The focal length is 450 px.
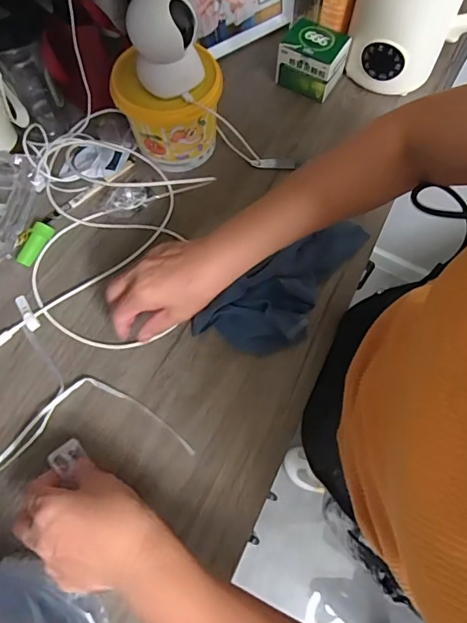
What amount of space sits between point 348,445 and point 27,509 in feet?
0.895

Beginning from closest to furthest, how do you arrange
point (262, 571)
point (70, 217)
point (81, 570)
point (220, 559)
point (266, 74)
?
point (81, 570)
point (220, 559)
point (70, 217)
point (266, 74)
point (262, 571)

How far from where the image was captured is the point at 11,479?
19.32 inches

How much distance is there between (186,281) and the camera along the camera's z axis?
1.364 feet

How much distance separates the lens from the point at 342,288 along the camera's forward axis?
0.557 m

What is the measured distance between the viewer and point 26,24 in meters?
0.497

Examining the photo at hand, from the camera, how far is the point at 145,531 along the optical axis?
0.370m

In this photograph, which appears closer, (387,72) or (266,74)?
(387,72)

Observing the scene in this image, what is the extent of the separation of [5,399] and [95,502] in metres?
0.198

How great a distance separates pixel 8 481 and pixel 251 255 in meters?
0.323

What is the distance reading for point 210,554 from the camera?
1.536 feet

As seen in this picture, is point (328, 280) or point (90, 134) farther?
point (90, 134)

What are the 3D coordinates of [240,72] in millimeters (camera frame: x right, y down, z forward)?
(12, -391, 661)

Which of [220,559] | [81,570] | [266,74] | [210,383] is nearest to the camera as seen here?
[81,570]

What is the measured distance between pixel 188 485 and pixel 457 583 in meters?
0.292

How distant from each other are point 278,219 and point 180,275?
10.4 centimetres

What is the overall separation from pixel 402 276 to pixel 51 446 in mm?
1280

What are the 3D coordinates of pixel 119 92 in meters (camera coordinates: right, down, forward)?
(-0.132, -0.256, 0.485)

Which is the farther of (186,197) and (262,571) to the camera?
(262,571)

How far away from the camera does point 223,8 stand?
0.627 m

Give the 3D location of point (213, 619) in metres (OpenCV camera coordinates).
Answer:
(-0.011, 0.194, 0.342)

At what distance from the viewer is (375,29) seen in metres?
0.551

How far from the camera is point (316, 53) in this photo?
58.7 cm
